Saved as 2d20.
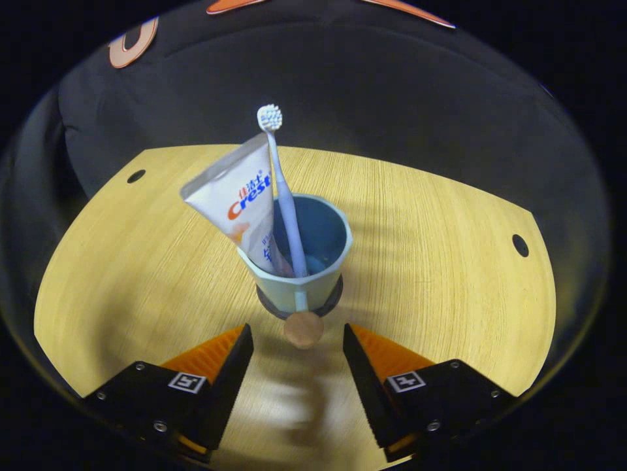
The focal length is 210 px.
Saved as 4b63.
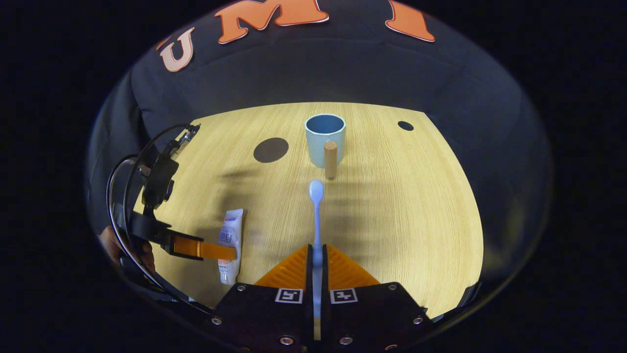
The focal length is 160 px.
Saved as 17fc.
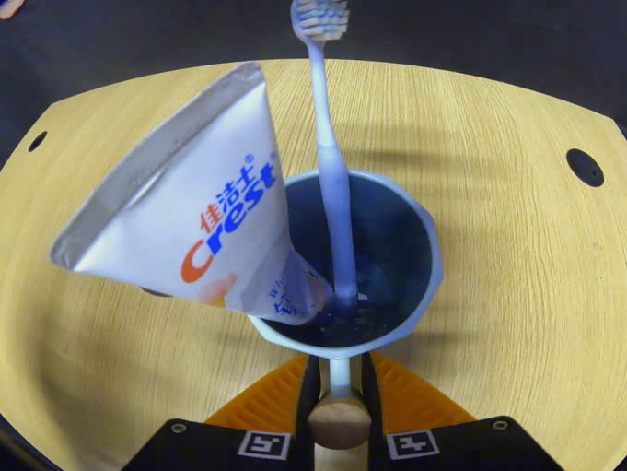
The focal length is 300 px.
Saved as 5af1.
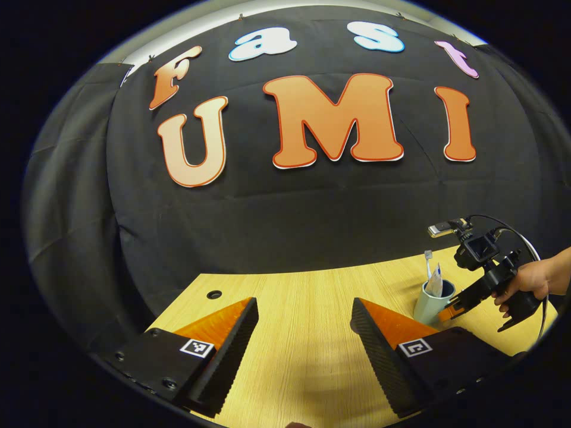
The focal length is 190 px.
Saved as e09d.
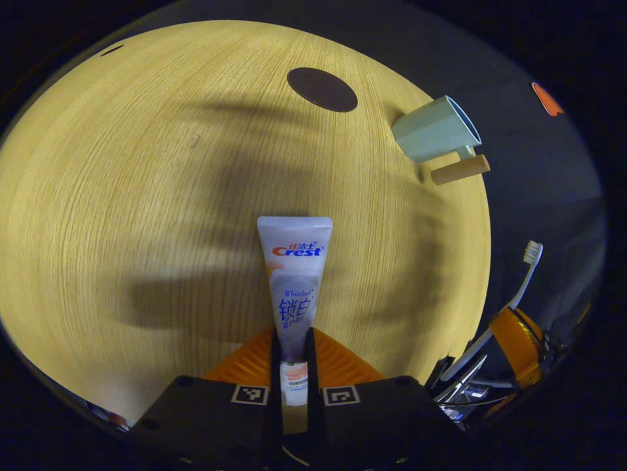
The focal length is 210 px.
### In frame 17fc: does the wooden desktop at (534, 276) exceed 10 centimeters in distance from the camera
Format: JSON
{"estimate": true}

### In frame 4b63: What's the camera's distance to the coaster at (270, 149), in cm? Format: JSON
{"estimate_cm": 38.9}

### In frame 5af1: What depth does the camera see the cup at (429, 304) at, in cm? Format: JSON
{"estimate_cm": 28.2}

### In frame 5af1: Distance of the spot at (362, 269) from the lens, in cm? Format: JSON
{"estimate_cm": 63.0}

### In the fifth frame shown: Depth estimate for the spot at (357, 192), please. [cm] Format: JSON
{"estimate_cm": 21.5}

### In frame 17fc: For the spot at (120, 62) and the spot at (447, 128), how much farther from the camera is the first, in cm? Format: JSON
{"estimate_cm": 7.1}

